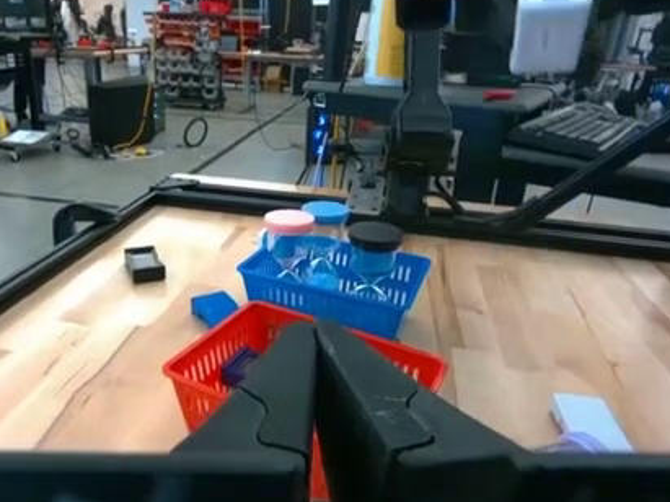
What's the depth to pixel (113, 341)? 43.1 cm
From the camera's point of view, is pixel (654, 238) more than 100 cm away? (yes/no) no
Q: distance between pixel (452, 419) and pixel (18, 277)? 52.7 cm
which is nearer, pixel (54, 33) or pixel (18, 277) pixel (18, 277)
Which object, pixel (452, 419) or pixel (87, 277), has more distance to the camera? pixel (87, 277)
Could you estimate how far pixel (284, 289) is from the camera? 44.6 cm
